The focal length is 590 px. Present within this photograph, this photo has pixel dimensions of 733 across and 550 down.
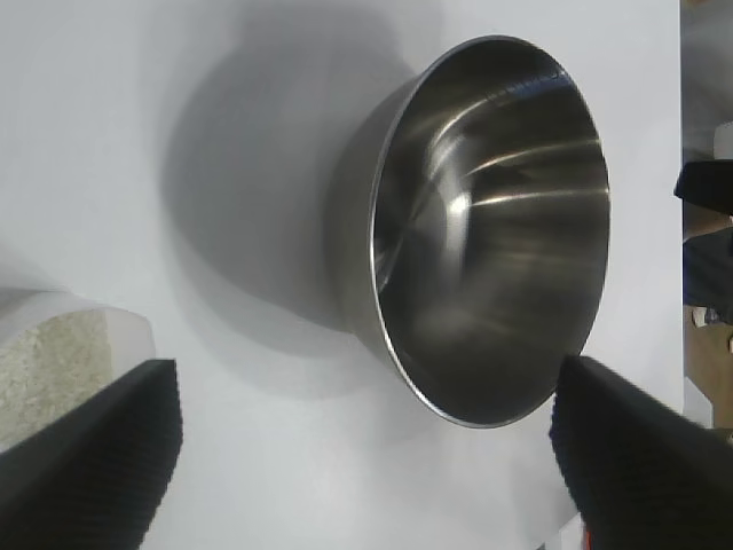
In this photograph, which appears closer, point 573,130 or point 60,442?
point 60,442

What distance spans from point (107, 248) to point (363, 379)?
191 millimetres

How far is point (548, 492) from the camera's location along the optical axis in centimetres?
54.9

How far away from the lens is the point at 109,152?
0.295m

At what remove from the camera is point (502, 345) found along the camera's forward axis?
37.5 cm

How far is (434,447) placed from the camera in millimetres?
456

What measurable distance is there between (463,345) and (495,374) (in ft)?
0.101

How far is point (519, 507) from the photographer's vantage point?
20.52 inches

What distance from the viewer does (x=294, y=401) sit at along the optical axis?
0.373 m

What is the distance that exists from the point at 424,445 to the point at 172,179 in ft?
0.884

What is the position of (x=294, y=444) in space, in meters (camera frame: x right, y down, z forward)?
(-0.050, 0.116, 0.374)

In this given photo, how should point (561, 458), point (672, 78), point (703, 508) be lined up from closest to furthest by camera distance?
point (703, 508)
point (561, 458)
point (672, 78)

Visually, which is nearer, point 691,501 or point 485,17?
point 691,501

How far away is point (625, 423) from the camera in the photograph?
0.094 metres

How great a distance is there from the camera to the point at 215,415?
0.338 meters

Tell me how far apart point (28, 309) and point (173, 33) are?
6.24 inches

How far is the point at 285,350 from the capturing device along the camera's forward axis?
368mm

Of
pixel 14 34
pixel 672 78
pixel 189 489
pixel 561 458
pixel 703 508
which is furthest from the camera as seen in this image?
pixel 672 78

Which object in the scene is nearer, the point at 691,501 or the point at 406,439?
the point at 691,501

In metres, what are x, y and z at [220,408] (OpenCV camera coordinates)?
(-0.088, 0.085, 0.340)

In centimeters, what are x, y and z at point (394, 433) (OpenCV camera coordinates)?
(1.5, 12.6, 43.0)

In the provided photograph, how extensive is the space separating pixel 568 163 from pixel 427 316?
5.24 inches

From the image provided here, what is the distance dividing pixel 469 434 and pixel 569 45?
0.365m
